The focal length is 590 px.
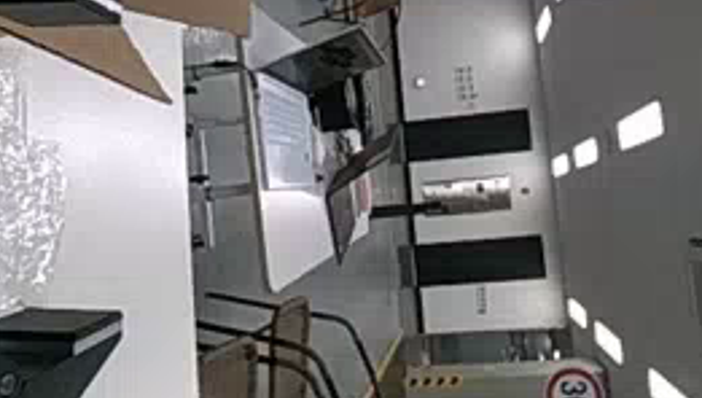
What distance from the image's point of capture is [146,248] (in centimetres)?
53.4

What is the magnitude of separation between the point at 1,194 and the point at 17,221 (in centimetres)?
1.8

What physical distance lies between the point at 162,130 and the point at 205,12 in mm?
287

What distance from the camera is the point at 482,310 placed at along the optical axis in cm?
770.6

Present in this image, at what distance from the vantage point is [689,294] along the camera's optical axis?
4.270 m

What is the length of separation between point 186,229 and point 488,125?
22.602 feet

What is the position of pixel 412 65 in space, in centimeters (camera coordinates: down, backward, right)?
(-167.7, -722.6, 77.9)

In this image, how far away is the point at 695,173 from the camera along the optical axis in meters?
3.929

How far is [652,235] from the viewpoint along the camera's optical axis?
16.162 ft

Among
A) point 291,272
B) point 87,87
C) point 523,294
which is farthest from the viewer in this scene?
point 523,294

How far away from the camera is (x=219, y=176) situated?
266.2 cm

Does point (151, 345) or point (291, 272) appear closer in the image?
point (151, 345)

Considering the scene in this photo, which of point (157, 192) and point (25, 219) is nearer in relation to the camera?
point (25, 219)

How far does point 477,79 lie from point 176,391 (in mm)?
6982

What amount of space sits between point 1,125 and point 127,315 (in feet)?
0.686

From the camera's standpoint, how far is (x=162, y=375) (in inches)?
21.41

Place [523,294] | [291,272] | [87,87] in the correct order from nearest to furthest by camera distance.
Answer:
[87,87] → [291,272] → [523,294]

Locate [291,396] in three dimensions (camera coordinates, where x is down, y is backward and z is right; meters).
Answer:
(0.686, -2.086, -0.204)

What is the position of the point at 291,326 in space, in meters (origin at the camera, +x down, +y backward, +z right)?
(0.455, -2.135, -0.210)

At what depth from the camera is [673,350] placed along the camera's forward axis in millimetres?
4730

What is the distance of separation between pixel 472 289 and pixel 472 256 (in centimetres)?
43.1

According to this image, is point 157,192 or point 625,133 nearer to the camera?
point 157,192

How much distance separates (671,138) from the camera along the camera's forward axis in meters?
4.293
